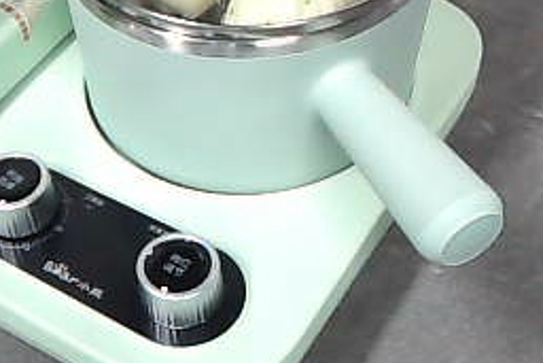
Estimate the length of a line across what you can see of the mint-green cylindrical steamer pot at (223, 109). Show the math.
True span ≈ 14.0 cm
Edges: (85, 78), (424, 21)
Apparent span = √((424 - 85)² + (78 - 21)²) = 344 px
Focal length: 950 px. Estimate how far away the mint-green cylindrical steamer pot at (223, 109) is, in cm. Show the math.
Depth = focal length × true span / apparent span = 950 × 14.0 / 344 = 38.7 cm
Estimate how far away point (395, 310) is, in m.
0.429
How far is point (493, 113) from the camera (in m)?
0.496
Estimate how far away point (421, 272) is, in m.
0.441
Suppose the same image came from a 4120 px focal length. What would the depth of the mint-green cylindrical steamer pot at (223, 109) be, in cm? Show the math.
Depth = focal length × true span / apparent span = 4120 × 14.0 / 344 = 167.7 cm
